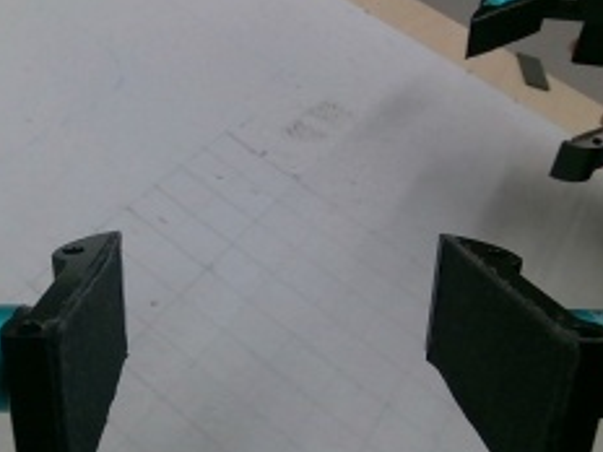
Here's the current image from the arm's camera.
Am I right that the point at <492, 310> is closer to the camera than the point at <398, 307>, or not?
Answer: Yes
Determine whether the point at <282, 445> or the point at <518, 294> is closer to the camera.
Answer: point at <518, 294>
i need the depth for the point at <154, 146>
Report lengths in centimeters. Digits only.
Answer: 28.6
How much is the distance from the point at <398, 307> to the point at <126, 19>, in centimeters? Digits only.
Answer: 24.0
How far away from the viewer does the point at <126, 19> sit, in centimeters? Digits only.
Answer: 34.6
